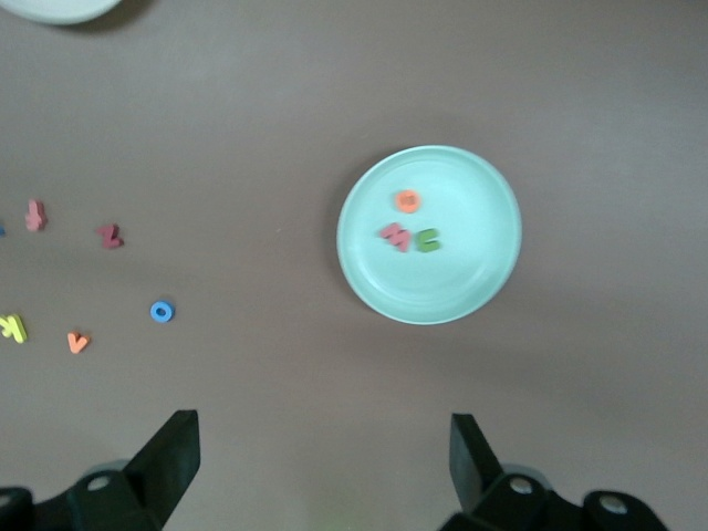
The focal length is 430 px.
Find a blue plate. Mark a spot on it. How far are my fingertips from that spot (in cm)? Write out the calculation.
Where the fingertips would meet: at (328, 423), depth ~ 16.4 cm
Blue plate: at (428, 287), depth ~ 50.1 cm
Ahead = object depth - fingertip depth = 50.1 - 16.4 = 33.7 cm
Right of the fingertips ~ 9.5 cm
Down from the fingertips ~ -3.7 cm
Distance = sqrt(ahead**2 + right**2 + down**2) = sqrt(33.7**2 + 9.5**2 + (-3.7)**2) = 35.2 cm
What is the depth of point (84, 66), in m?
0.439
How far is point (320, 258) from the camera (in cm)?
49.7
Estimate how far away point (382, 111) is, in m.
0.456
